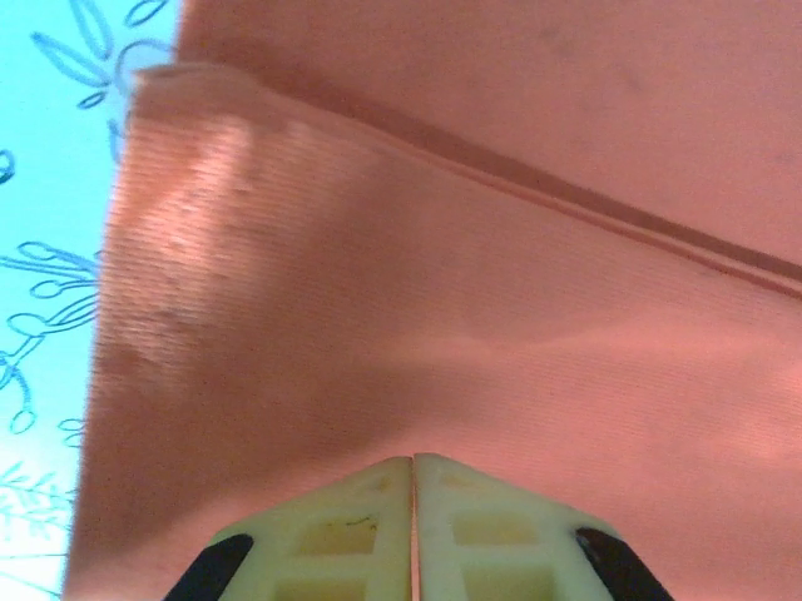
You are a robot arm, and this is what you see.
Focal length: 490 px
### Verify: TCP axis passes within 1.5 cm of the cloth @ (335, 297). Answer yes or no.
No

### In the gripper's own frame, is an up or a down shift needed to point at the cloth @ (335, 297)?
Up

